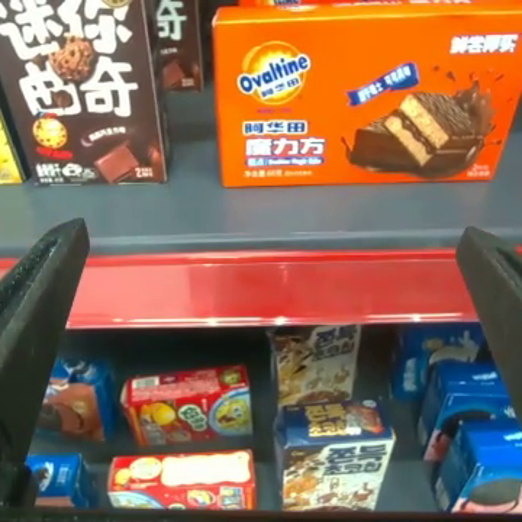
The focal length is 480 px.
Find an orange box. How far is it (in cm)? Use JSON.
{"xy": [373, 94], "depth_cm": 27.6}
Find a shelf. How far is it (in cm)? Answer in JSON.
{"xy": [250, 283], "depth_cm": 26.5}
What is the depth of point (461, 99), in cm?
27.8
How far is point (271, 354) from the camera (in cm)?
62.0
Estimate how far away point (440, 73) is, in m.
0.268
